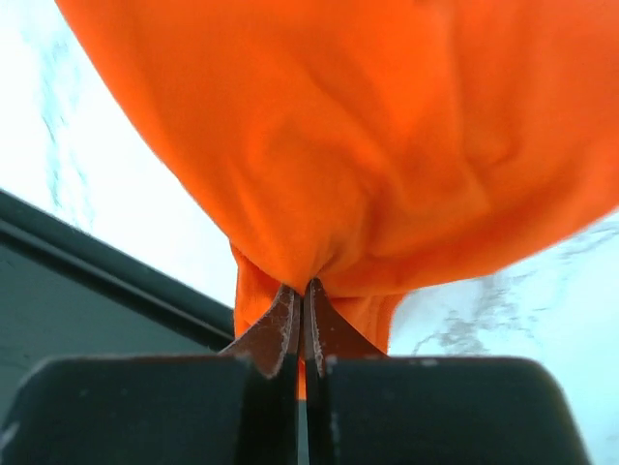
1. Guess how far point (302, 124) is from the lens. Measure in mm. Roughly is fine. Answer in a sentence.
From the lens, point (302, 124) is about 173 mm away.
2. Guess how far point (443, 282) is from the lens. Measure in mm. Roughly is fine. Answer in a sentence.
From the lens, point (443, 282) is about 195 mm away.
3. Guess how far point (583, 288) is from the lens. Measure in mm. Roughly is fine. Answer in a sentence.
From the lens, point (583, 288) is about 212 mm away.
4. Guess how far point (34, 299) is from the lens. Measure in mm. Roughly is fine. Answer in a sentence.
From the lens, point (34, 299) is about 221 mm away.
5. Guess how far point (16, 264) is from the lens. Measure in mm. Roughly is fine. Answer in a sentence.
From the lens, point (16, 264) is about 216 mm away.
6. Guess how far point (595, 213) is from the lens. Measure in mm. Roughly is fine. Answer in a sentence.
From the lens, point (595, 213) is about 186 mm away.
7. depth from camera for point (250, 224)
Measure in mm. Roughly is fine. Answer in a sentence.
The estimated depth of point (250, 224) from the camera is 168 mm.
